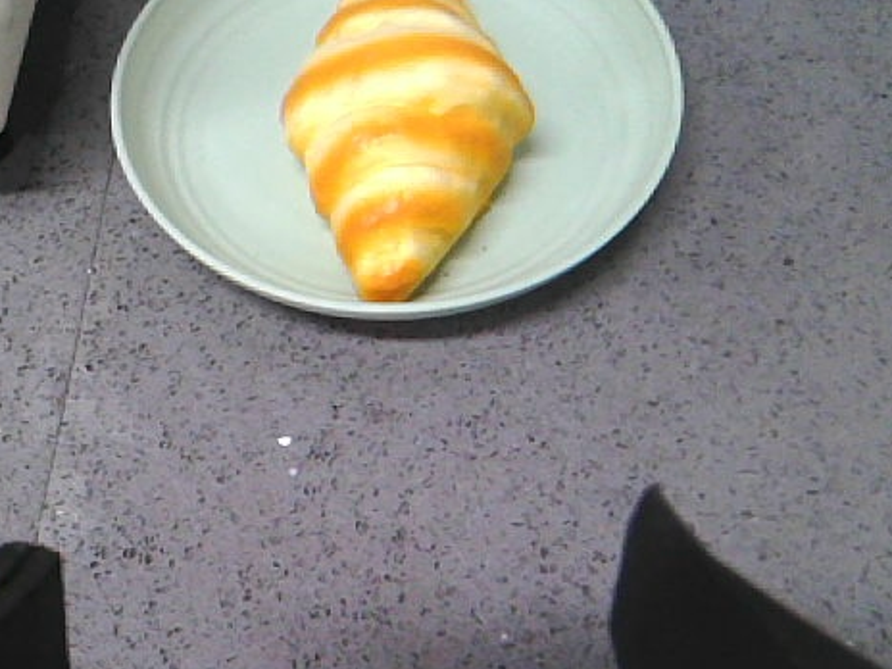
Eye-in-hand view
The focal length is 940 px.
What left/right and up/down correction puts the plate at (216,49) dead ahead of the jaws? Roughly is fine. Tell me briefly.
2 in to the left and 2 in up, then it's aligned.
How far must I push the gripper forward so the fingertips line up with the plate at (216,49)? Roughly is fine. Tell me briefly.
11 in forward.
